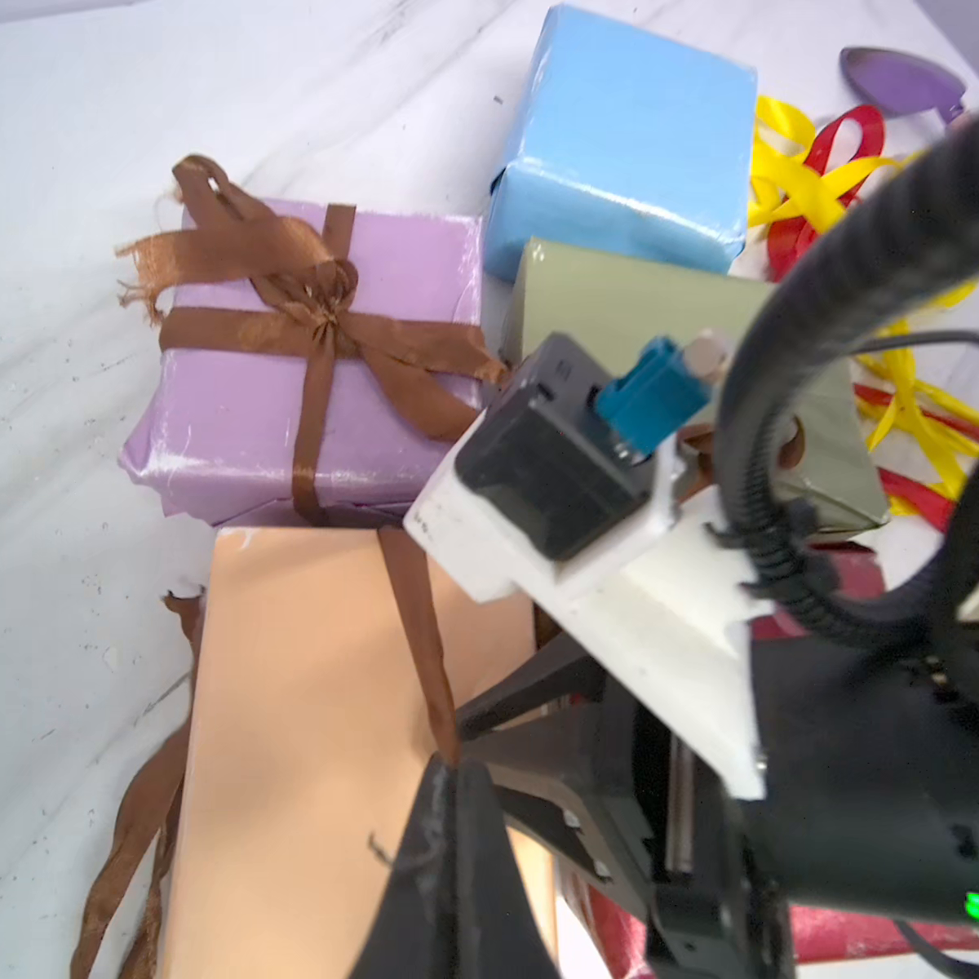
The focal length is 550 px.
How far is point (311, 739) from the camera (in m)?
0.20
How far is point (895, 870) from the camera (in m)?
0.11
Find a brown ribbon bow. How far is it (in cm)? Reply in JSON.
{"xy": [244, 242], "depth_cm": 22.8}
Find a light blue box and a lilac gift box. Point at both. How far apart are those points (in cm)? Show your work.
Light blue box: pixel (631, 140), depth ≈ 29.6 cm
Lilac gift box: pixel (211, 443), depth ≈ 21.5 cm
Difference across the image ≈ 24.5 cm
Depth difference = 29.6 - 21.5 = 8.1 cm
Distance = sqrt(difference across the image^2 + depth difference^2) = sqrt(24.5^2 + 8.1^2) = 25.8 cm
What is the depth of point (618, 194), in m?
0.28
